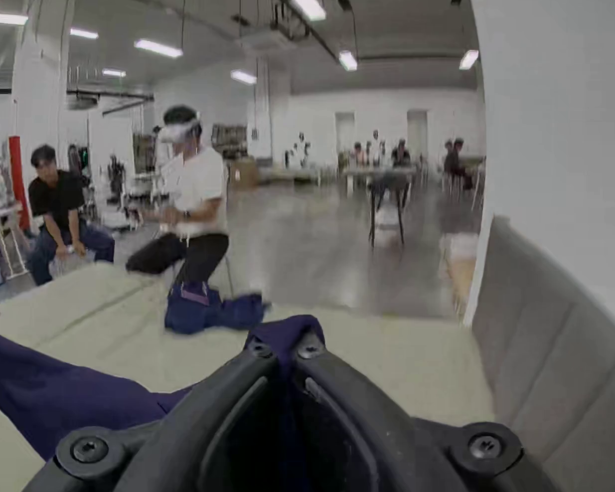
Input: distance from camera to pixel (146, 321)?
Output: 0.932 meters.
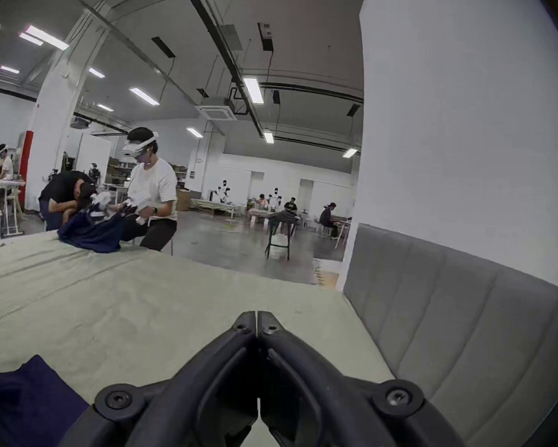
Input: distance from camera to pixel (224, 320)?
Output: 0.594 meters.
